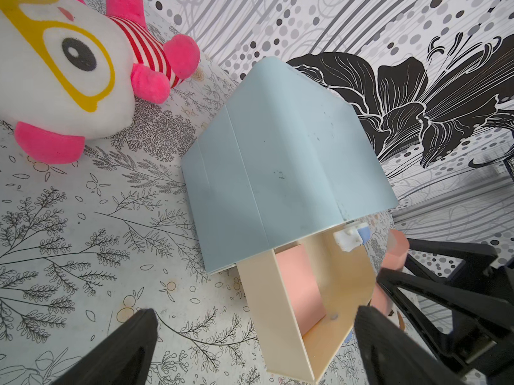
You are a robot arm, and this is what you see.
> Need the left-right offset of the plush toy at (x=57, y=64) wrt the fingertips. (Unit: cm) Answer in JSON. Use signs: + is right.
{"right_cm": -13.6}
> Estimate the vertical offset, in the gripper's frame, from the end-effector axis to the drawer at (x=299, y=356). (Unit: cm) Answer in JSON. Count up as positive.
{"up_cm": -8.4}
> how far sideways is the drawer at (x=299, y=356) from the tool tip
(Unit: cm) Answer in JSON. Positive means right.
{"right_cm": 3.4}
> What's the z-distance of the plush toy at (x=57, y=64) from the camera? (Unit: cm) Answer in JSON.
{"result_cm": 15.1}
> you need to point at the plush toy at (x=57, y=64) - up or down in your camera picture? Answer in JSON.
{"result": "up"}
> Would the gripper still be short of the drawer at (x=299, y=356) after advancing 6 centimeters in the direction it points? Answer in JSON.
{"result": false}
